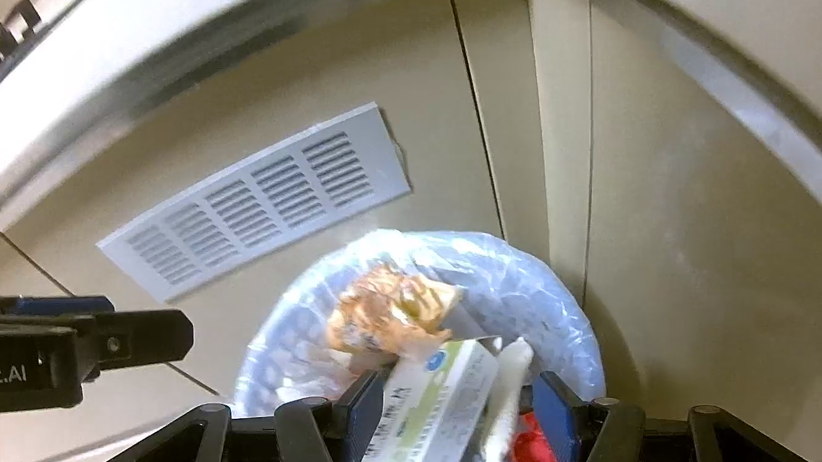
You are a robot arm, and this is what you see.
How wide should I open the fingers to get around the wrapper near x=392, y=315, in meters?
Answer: ~0.074 meters
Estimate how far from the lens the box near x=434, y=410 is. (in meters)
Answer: ~0.266 meters
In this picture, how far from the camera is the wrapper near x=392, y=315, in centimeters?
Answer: ~30.3 centimeters
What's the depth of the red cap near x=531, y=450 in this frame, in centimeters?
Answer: ~28.0 centimeters
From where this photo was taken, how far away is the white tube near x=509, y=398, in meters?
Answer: ~0.299 meters
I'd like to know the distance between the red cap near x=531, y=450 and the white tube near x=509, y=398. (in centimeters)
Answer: ~3.8 centimeters
